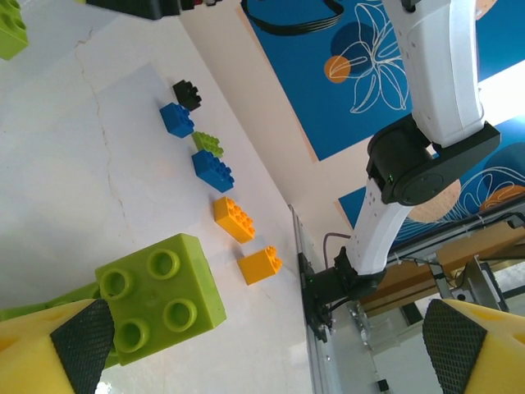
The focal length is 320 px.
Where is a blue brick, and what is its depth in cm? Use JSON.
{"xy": [210, 168], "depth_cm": 39.0}
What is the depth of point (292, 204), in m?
0.913
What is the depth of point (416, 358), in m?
1.910
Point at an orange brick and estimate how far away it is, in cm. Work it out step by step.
Pixel: (263, 264)
Edge pixels: (256, 254), (266, 277)
Apparent size = √((266 − 256)² + (277 − 254)²) = 25 px
True size ≈ 3.0 cm
Distance from the camera = focal length × true size ÷ apparent size = 320 × 3.0 ÷ 25 = 38.4 cm
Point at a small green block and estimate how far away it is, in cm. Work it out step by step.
Pixel: (159, 290)
Edge pixels: (138, 251), (176, 343)
Apparent size = √((176 − 138)² + (343 − 251)²) = 100 px
True size ≈ 3.2 cm
Distance from the camera = focal length × true size ÷ apparent size = 320 × 3.2 ÷ 100 = 10.2 cm
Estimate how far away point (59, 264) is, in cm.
16.9
